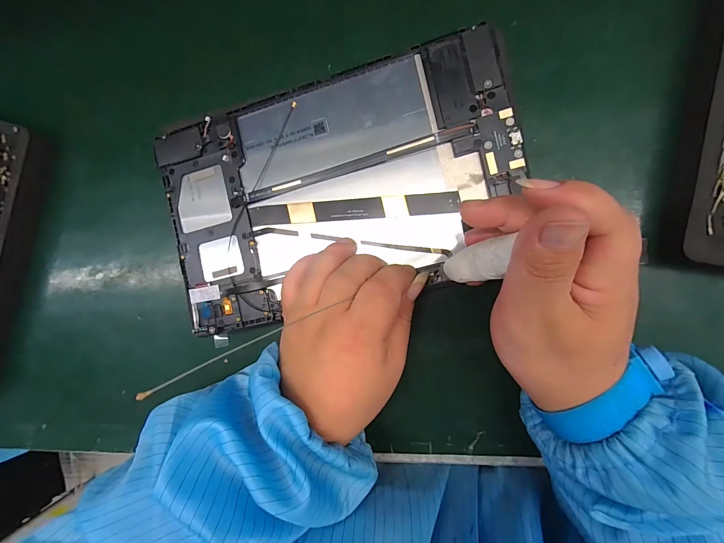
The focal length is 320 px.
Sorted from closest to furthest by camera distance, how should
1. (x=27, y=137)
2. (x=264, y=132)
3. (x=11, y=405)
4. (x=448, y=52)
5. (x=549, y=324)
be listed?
(x=549, y=324) → (x=448, y=52) → (x=264, y=132) → (x=27, y=137) → (x=11, y=405)

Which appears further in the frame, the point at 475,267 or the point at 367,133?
the point at 367,133

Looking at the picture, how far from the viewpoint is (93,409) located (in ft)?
0.902

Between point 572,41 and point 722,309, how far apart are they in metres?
0.195

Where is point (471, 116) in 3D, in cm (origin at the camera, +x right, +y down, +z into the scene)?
(6.7, -9.5, 19.7)

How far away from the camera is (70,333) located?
0.284 metres

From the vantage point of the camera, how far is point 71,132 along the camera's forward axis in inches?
10.91

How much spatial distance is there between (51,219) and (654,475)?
0.436 m

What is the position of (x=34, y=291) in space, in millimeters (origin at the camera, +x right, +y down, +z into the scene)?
(-290, 18, 286)

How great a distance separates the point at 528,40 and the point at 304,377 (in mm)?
260

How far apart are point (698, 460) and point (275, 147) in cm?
26.8

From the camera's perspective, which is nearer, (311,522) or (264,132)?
(311,522)

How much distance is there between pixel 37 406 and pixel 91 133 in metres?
0.248

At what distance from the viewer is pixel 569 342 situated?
128mm

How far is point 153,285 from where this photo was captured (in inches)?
10.63

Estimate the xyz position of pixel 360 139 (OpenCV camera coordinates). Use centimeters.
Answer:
(-0.1, -8.7, 21.2)

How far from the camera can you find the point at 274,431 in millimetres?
162

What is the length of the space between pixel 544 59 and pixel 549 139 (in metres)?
0.055

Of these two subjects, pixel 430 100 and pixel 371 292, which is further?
pixel 430 100

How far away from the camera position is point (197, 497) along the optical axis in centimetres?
14.6

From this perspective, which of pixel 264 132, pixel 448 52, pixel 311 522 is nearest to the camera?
pixel 311 522

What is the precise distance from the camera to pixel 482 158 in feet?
0.646

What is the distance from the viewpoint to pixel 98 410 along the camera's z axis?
275 mm
